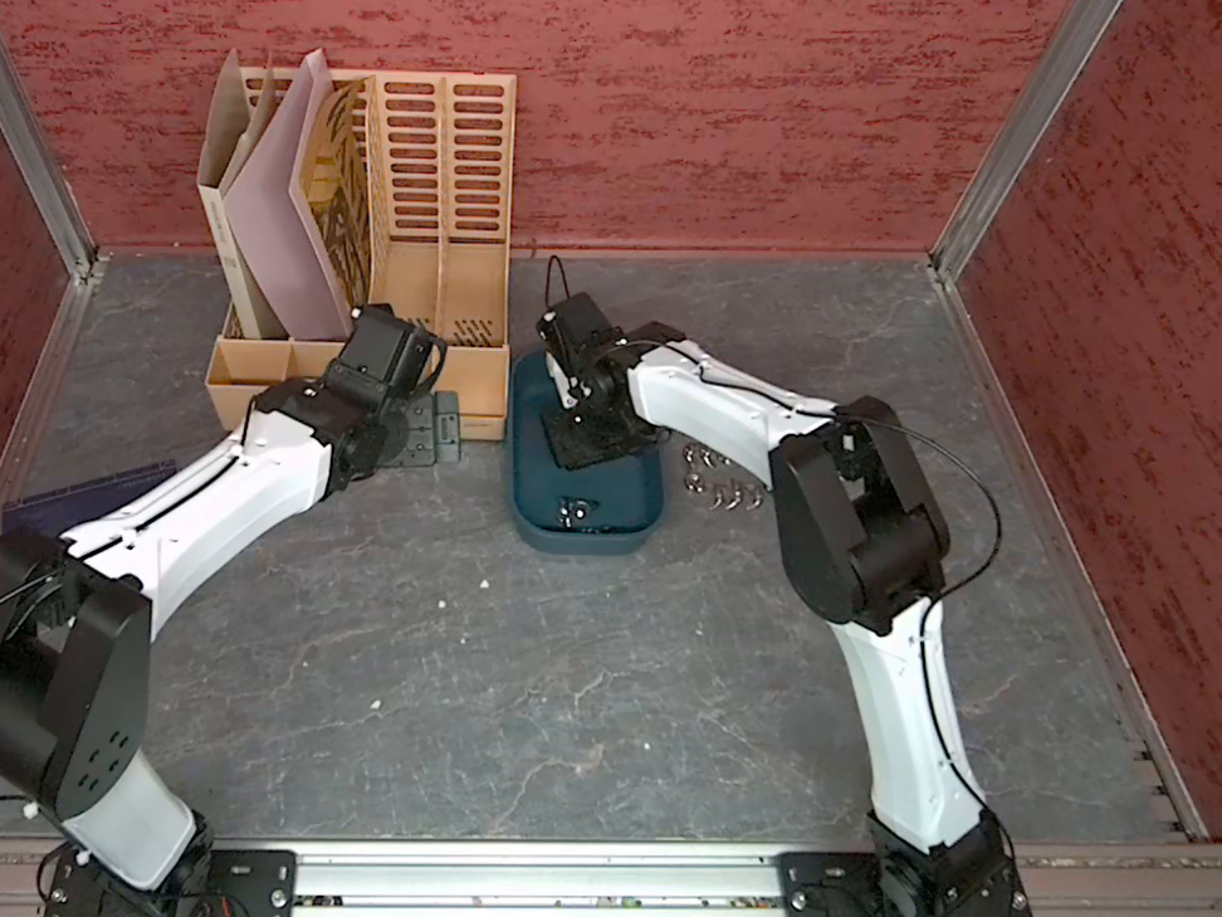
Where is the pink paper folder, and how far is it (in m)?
(296, 273), 1.024 m
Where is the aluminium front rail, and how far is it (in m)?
(352, 898), 0.773 m
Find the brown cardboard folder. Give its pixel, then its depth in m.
(234, 115), 0.985 m
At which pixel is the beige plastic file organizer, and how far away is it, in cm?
(407, 181), 117.4 cm
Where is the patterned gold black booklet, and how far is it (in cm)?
(338, 188), 102.9 cm
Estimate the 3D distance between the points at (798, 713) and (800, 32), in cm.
71.6
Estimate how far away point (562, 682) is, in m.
0.88
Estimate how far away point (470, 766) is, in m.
0.83
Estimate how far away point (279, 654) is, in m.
0.89
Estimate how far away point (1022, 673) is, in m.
0.89
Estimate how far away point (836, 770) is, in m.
0.83
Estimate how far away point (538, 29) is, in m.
1.00
